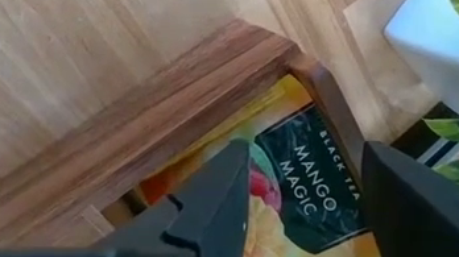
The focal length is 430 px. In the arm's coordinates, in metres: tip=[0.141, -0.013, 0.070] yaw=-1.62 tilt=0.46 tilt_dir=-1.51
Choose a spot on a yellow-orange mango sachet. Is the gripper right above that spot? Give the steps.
Yellow-orange mango sachet: at (298, 208)
Spot straight below the gripper: (254, 108)
Gap right in the picture ≈ 0.009 m
Gap up in the picture ≈ -0.033 m
Picture right, in the arm's axes = (cos(yaw), sin(yaw)) = (cos(-1.62), sin(-1.62)) = (-0.049, -0.999)
Picture up, in the arm's axes = (-sin(yaw), cos(yaw)) = (0.999, -0.049)
Move = gap right · picture right + gap up · picture up = 0.009 · (-0.049, -0.999) + (-0.033) · (0.999, -0.049) = (-0.033, -0.007) m
Goal = tip + move = (0.141, -0.013) + (-0.033, -0.007) = (0.108, -0.020) m
Length of the move = √((-0.033)² + (-0.007)²) = 0.034 m
Lined up (within 0.02 m)? 0.034 ≥ 0.02, so no
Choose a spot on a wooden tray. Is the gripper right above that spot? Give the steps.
Wooden tray: at (180, 128)
Spot straight below the gripper: (254, 108)
Gap right in the picture ≈ -0.025 m
Gap up in the picture ≈ -0.003 m
Picture right, in the arm's axes = (cos(yaw), sin(yaw)) = (cos(-1.62), sin(-1.62)) = (-0.049, -0.999)
Picture up, in the arm's axes = (-sin(yaw), cos(yaw)) = (0.999, -0.049)
Move = gap right · picture right + gap up · picture up = -0.025 · (-0.049, -0.999) + (-0.003) · (0.999, -0.049) = (-0.002, 0.025) m
Goal = tip + move = (0.141, -0.013) + (-0.002, 0.025) = (0.139, 0.012) m
Length of the move = √((-0.002)² + 0.025²) = 0.025 m
Lined up (within 0.02 m)? 0.025 ≥ 0.02, so no
